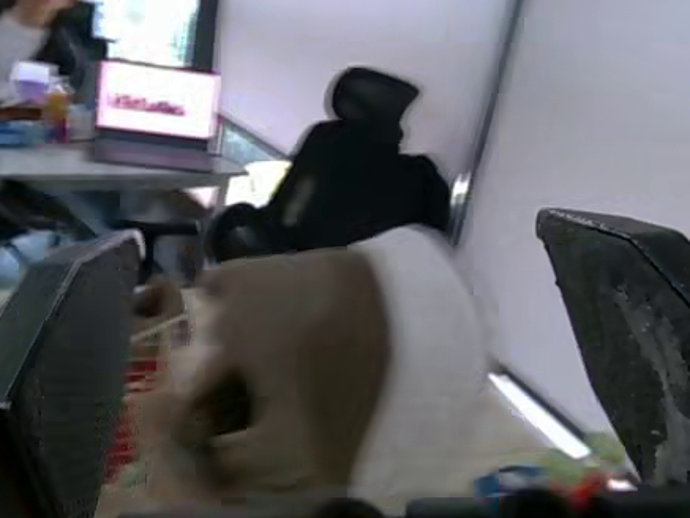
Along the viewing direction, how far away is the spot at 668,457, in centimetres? 7.6 cm
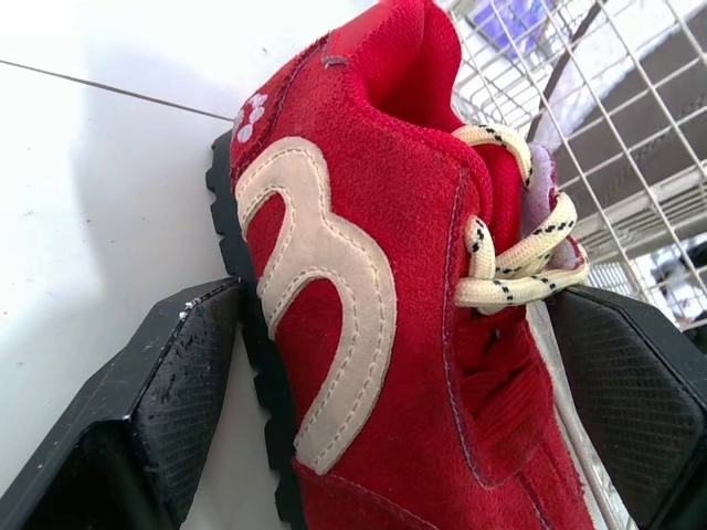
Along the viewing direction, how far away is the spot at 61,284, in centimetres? 8.7 cm
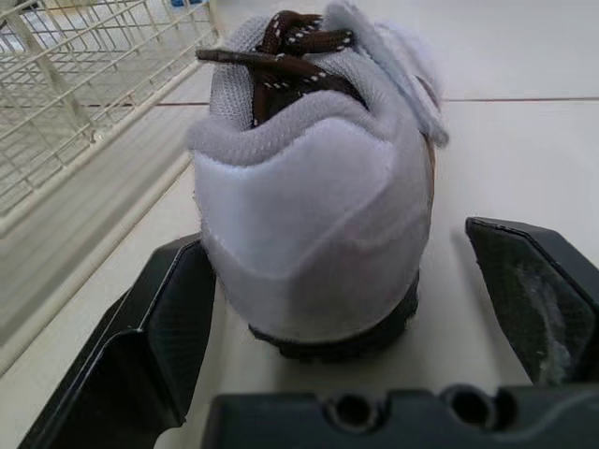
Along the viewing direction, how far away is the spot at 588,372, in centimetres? 6.0 cm
